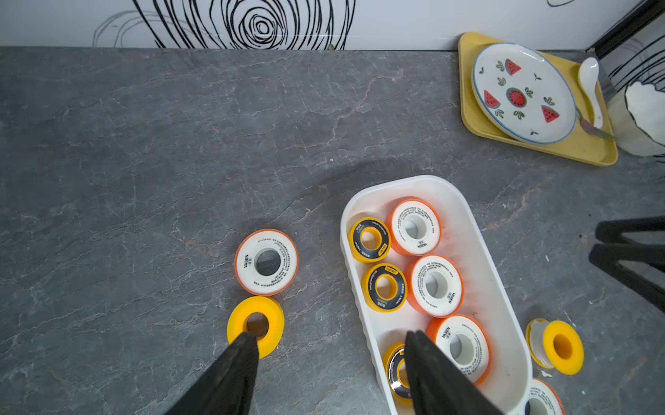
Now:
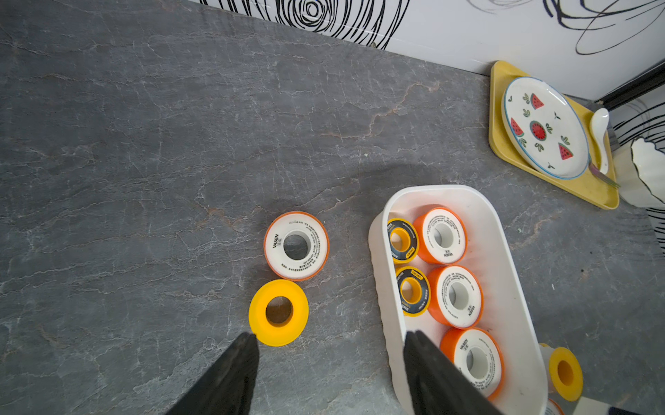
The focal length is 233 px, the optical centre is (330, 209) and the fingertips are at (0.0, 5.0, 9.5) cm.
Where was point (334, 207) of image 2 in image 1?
[305, 217]
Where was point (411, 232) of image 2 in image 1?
[382, 229]
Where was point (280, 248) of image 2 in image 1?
[251, 267]
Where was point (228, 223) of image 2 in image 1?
[204, 250]
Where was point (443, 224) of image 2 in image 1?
[415, 216]
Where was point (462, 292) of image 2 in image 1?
[441, 280]
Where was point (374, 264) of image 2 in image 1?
[347, 267]
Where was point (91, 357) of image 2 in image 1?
[95, 389]
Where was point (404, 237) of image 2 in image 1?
[376, 235]
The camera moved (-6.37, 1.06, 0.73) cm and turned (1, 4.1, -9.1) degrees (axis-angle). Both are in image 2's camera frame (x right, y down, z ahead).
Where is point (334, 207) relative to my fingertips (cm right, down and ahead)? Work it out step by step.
In image 1: (305, 217)
Lens distortion: small
Without the rotation = (305, 217) rotated by (-1, -4.1, 9.1) degrees = (287, 216)
Disparity in x = 287 - 334 = -47 px
Pixels from centre = 287 - 330 = -43 px
Depth = (focal length * move right - pixels from centre * move ahead) / disparity = (233 * (-6.37) - (-43) * 0.73) / (-47) = (-1484.21 - (-31.39)) / (-47) = -1452.82 / (-47) = 30.9 cm
Right of the camera = (x - centre x) * depth / focal length = (334 - 330) * 30.9 / 233 = 0.5 cm
Down from the camera = (y - centre y) * depth / focal length = (207 - 209) * 30.9 / 233 = -0.3 cm
Offset = (right, down, depth) - fingertips = (0.5, -0.3, 30.9) - (0.0, 5.0, 9.5) = (0.5, -5.3, 21.4) cm
Is that point where the fingertips would close? no
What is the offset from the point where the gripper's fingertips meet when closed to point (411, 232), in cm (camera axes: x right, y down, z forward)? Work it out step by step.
In image 1: (382, 229)
Lens distortion: small
Without the rotation = (382, 229) rotated by (-1, -4.1, 9.1) degrees = (361, 239)
Disparity in x = 361 - 411 = -50 px
Pixels from centre = 361 - 330 = 31 px
Depth = (focal length * move right - pixels from centre * move ahead) / disparity = (233 * (-6.37) - 31 * 0.73) / (-50) = (-1484.21 - 22.63) / (-50) = -1506.84 / (-50) = 30.1 cm
Right of the camera ≈ 10.5 cm
Down from the camera ≈ 2.7 cm
Offset = (right, down, depth) - fingertips = (10.5, 2.7, 30.1) - (0.0, 5.0, 9.5) = (10.5, -2.3, 20.6) cm
Is that point where the fingertips would close? no
